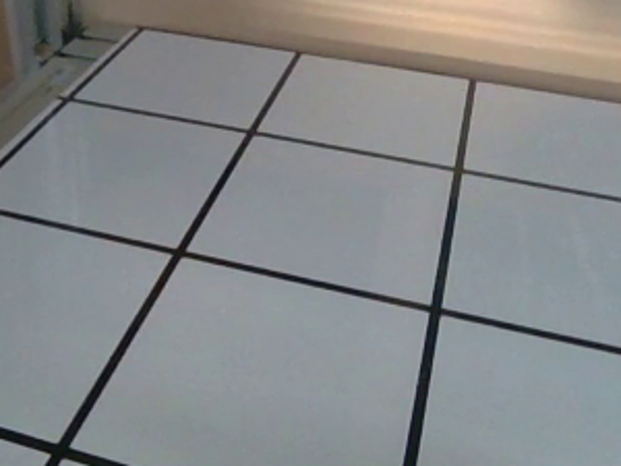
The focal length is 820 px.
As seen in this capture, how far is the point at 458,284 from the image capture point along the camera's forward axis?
0.32 meters

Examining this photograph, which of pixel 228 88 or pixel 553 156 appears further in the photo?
pixel 228 88

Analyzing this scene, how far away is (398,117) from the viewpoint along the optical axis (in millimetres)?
422

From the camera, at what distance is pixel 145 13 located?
52.1 cm

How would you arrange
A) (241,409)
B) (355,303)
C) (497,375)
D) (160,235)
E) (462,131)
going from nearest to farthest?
(241,409) < (497,375) < (355,303) < (160,235) < (462,131)

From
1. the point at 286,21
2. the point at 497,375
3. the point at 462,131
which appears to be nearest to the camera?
the point at 497,375

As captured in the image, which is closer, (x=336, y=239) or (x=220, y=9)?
(x=336, y=239)

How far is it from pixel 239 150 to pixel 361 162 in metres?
0.06

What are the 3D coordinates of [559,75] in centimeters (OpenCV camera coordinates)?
(14.2, -9.1, 48.0)

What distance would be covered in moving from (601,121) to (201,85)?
0.682 feet

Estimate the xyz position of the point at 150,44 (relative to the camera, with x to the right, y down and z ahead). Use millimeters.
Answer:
(-95, -111, 472)

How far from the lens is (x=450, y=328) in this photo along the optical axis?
299mm

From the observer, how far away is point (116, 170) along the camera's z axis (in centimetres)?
36.2

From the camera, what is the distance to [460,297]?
313 millimetres

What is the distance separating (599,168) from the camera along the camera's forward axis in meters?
0.40

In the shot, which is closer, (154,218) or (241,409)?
(241,409)

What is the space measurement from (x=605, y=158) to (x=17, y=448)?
0.30 metres

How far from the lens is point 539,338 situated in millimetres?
298

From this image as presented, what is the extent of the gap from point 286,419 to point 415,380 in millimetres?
46

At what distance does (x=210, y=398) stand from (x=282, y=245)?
85 millimetres

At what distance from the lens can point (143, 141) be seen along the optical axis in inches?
15.09

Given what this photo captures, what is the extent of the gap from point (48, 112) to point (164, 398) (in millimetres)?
198

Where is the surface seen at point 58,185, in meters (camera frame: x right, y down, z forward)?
(-0.110, -0.021, 0.349)
